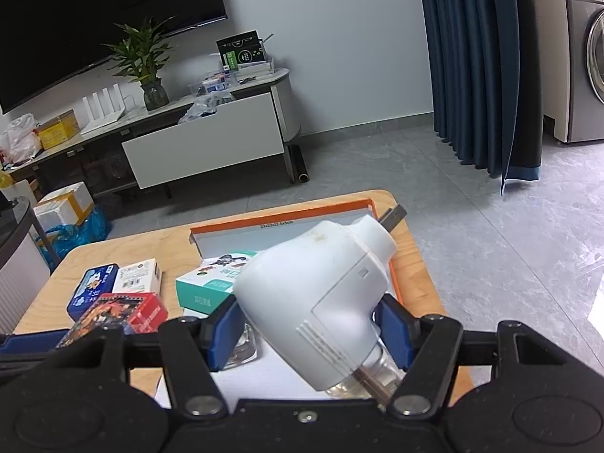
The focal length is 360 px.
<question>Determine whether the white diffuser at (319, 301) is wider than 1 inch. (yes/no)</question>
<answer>Yes.</answer>
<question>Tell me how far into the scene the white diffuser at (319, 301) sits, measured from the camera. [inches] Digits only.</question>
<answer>4.5</answer>
